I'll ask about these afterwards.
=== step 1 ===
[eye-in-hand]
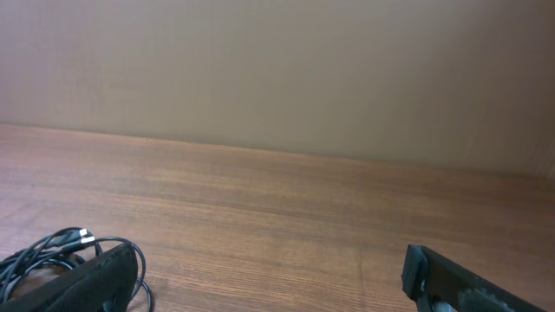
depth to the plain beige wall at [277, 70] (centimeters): 58
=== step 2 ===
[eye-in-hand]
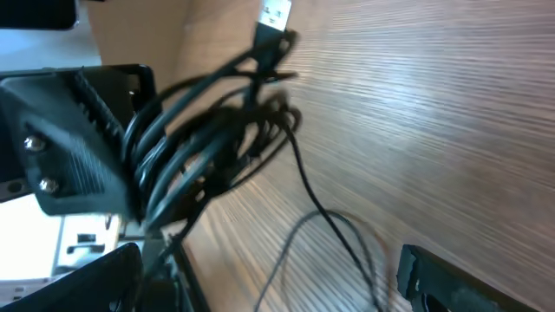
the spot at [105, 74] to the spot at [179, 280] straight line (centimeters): 43
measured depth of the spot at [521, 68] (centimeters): 16
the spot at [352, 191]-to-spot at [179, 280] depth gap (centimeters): 23
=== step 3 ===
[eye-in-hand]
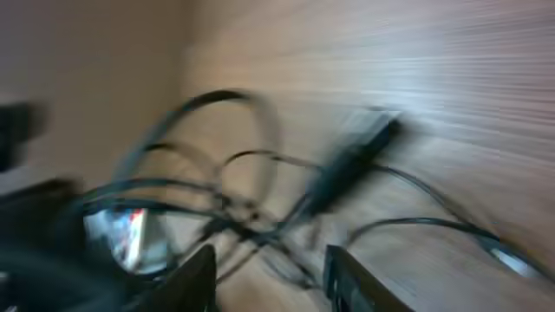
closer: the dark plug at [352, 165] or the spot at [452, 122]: spot at [452, 122]
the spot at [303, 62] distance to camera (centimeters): 31
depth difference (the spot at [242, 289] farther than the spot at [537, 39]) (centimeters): 25
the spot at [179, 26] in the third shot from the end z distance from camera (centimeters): 56
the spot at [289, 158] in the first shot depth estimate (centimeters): 61
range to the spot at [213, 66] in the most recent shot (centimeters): 54
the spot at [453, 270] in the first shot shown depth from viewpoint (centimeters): 7
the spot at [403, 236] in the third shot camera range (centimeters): 20
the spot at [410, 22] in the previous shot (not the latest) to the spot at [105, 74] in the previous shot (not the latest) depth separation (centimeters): 9
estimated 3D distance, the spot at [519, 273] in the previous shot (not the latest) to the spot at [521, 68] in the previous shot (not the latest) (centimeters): 11
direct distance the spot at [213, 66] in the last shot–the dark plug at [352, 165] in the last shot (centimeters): 40
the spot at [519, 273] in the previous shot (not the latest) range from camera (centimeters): 15
